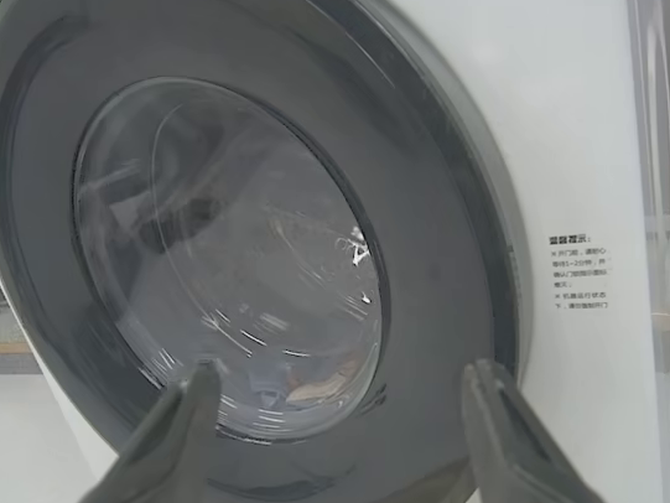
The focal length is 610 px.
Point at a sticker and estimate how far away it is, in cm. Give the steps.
Pixel: (578, 258)
Opposite edges: (578, 234), (578, 309)
Size in the image = 309 - 234 = 75 px
Real size: about 4.5 cm
Depth = focal length * real size / size in the image = 610 * 4.5 / 75 = 36.6 cm
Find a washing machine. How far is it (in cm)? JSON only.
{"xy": [281, 62], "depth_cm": 35.0}
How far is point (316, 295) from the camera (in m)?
0.500
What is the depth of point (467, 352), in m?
0.364
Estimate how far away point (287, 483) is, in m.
0.517
